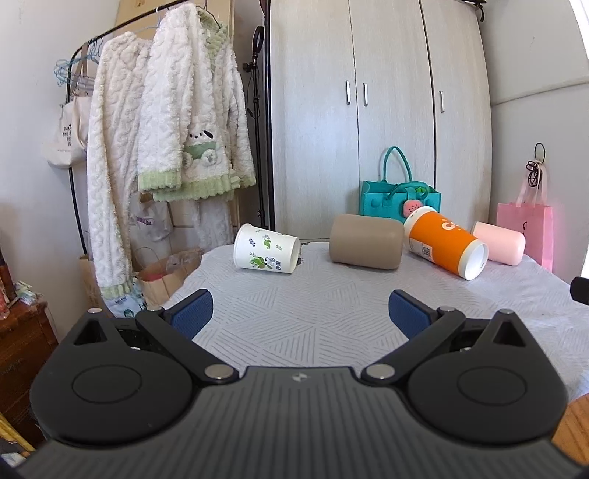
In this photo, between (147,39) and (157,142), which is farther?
(147,39)

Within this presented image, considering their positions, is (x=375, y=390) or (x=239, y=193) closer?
(x=375, y=390)

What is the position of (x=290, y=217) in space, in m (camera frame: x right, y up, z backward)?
(-0.030, 0.040, -1.111)

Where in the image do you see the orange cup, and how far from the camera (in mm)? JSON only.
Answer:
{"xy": [443, 241], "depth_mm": 368}

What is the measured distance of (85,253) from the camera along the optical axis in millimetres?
1069

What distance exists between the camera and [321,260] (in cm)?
43.6

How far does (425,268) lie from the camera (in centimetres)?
39.2

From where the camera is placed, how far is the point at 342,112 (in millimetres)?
1012

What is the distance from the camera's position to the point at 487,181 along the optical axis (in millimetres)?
1096

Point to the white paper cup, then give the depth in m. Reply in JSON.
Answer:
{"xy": [265, 248], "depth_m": 0.374}

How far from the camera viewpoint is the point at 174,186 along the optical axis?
630mm

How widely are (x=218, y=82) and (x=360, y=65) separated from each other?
0.57 m

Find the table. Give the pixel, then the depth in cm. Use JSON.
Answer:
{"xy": [313, 324], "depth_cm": 27.2}

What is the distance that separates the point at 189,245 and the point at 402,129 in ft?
3.67

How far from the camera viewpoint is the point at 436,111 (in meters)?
1.01

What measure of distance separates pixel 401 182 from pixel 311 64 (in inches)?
23.77

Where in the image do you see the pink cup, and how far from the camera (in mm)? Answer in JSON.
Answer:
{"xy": [498, 241], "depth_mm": 377}

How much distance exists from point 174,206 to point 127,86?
661 millimetres

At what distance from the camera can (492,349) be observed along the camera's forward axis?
5.7cm

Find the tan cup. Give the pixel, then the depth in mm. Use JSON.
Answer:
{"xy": [366, 241], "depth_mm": 383}

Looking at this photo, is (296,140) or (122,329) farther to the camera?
(296,140)

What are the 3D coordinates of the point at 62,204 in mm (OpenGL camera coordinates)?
(-1123, 110, -948)
